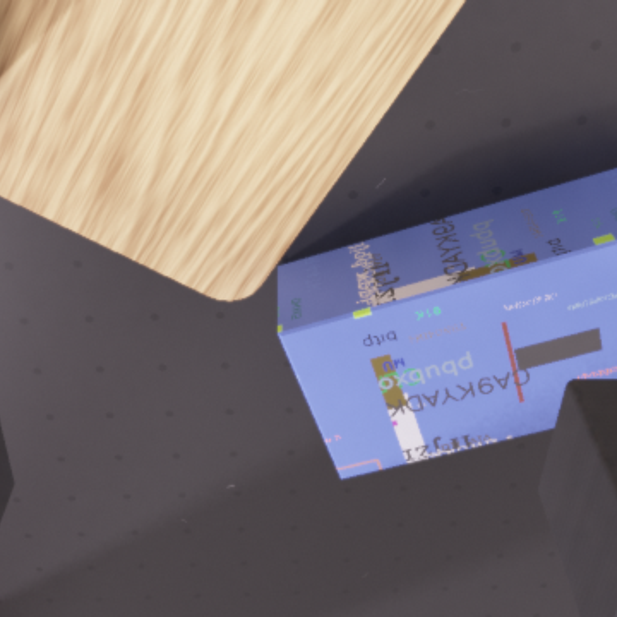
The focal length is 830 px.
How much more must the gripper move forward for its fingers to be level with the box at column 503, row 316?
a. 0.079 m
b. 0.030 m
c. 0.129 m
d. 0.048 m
a
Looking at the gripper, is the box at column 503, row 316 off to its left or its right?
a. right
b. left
a
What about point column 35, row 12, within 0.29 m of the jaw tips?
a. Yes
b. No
a
